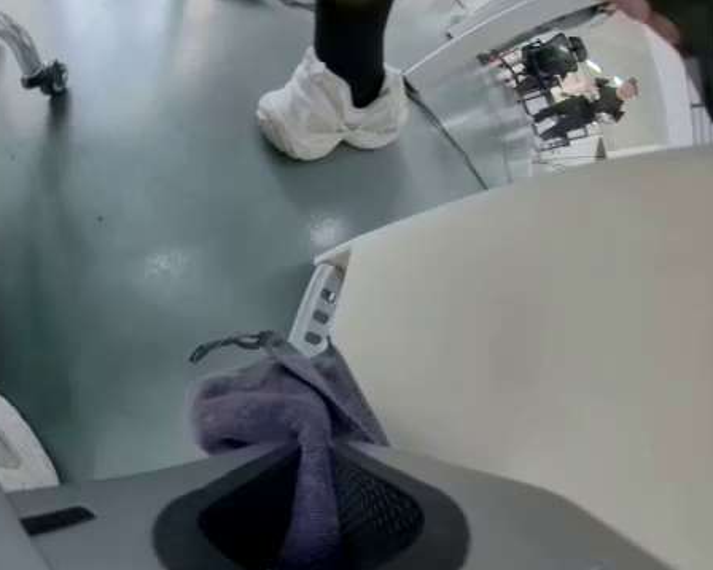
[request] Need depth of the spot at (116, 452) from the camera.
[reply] ~123 mm.
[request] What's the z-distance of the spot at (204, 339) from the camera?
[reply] ~205 mm.
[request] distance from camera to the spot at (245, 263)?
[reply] ~245 mm.
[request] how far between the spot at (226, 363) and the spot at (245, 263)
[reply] ~111 mm.
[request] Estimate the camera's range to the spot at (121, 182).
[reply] ~165 mm.
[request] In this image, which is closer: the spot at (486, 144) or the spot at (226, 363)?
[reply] The spot at (226, 363).
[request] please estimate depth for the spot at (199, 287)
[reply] ~210 mm.
